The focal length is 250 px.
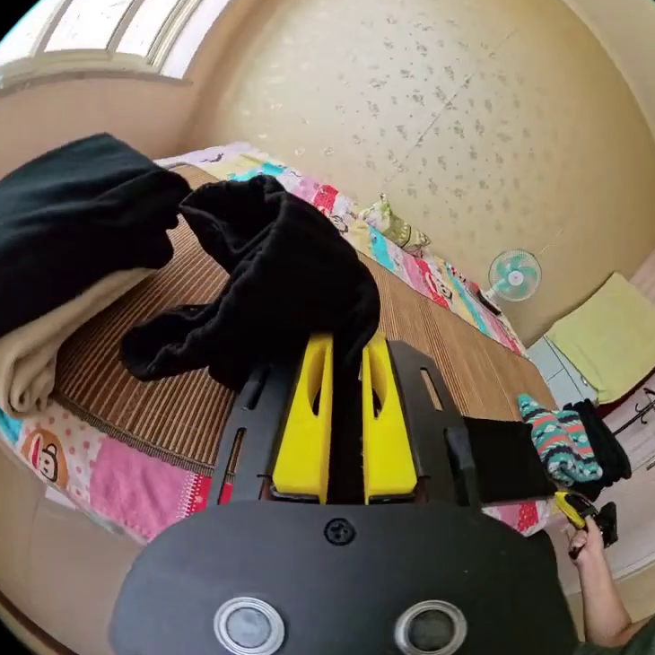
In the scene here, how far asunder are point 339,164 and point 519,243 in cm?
170.8

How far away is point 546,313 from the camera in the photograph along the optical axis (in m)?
2.148

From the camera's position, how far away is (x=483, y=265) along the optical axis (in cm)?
197.9

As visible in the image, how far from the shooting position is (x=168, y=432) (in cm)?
27.7

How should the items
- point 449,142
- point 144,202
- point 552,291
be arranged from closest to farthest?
point 144,202, point 449,142, point 552,291

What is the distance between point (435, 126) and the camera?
136.8 cm

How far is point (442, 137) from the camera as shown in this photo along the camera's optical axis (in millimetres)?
1408

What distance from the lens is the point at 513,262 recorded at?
5.272 ft

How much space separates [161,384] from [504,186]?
2.387 meters

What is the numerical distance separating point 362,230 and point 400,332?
2.833 feet

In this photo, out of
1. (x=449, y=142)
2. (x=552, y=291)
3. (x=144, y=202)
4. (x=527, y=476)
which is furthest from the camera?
(x=552, y=291)

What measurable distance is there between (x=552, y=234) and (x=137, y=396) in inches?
112.75

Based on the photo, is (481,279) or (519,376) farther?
(481,279)

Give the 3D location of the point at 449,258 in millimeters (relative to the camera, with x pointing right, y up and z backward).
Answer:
(1062, 610, -1994)

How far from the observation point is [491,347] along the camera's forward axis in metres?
1.161

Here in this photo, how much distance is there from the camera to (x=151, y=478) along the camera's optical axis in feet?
0.743

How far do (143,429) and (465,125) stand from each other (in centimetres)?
227.8

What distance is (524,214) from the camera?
5.325ft

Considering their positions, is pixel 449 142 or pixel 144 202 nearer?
pixel 144 202

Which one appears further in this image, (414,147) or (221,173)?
(414,147)

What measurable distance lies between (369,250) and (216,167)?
85.4cm

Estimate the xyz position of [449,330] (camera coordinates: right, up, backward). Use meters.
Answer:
(0.530, -0.012, -1.010)

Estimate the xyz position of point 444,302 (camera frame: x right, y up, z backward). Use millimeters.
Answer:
(634, 137, -1271)
